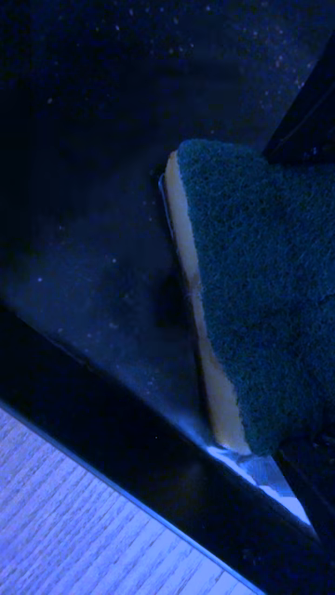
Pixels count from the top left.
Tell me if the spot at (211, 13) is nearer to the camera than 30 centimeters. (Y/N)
Y
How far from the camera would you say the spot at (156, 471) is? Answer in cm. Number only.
7.4
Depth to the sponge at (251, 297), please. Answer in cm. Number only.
7.7
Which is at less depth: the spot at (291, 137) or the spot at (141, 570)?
spot at (291, 137)
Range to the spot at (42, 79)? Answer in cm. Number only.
10.6
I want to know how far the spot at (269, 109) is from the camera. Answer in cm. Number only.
11.4
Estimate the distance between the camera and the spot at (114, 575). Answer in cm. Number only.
9.9
